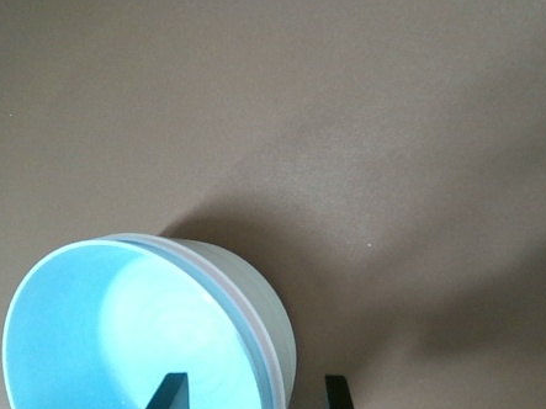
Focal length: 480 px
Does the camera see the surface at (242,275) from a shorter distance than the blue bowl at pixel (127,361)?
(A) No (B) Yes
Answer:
B
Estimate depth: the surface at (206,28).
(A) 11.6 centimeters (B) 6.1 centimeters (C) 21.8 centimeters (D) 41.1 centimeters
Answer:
C
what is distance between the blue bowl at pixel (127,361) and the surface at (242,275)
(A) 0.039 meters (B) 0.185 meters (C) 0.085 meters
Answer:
C
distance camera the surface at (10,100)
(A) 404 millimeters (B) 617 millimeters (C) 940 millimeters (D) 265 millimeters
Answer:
D
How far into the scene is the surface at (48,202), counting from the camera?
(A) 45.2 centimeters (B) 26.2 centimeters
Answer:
B
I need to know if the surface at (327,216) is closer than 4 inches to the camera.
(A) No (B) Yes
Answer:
A
